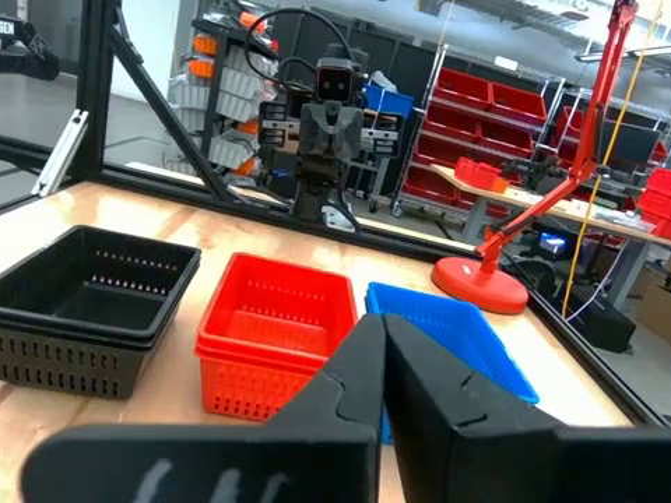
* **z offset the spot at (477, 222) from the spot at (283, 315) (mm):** 2413
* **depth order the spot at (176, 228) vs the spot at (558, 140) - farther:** spot at (558, 140)
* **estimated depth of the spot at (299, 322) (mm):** 435
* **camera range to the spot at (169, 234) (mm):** 600
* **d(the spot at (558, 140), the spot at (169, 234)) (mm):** 3973
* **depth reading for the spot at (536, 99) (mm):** 3664
